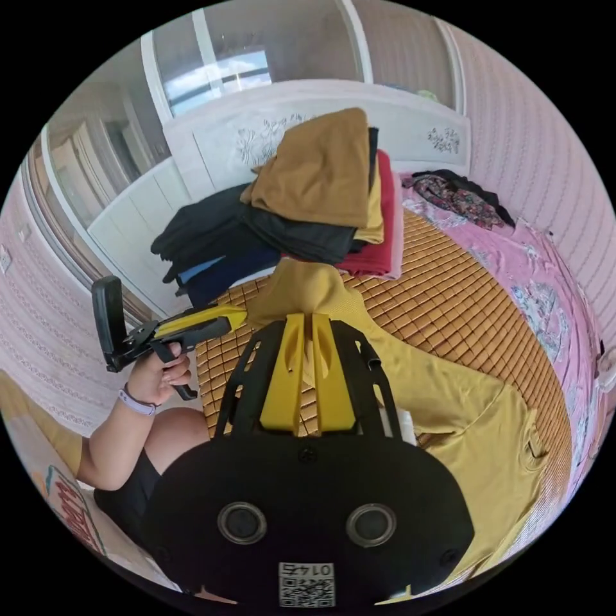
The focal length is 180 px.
**What distance is the surface at (238, 213) from the camera at?
Options: 700 millimetres | 339 millimetres | 487 millimetres | 236 millimetres**
339 millimetres

**Estimate the real-world distance between the surface at (426, 312) and the surface at (392, 285).
Options: 152 millimetres | 236 millimetres | 98 millimetres**
98 millimetres

**Not the pixel distance, the real one: how far is the surface at (391, 246) from the surface at (386, 328)?
Options: 190 millimetres | 343 millimetres | 105 millimetres**
190 millimetres

**What distance is the surface at (416, 329) from the camera at?
Options: 174 millimetres | 317 millimetres**
317 millimetres

**Say the depth of the surface at (386, 328).
Options: 552 millimetres | 329 millimetres**
329 millimetres

**what depth is the surface at (391, 246) at
Options: 149 millimetres | 95 millimetres | 234 millimetres | 368 millimetres**
368 millimetres

**please estimate depth for the surface at (380, 294)
Options: 237 millimetres | 374 millimetres**
374 millimetres

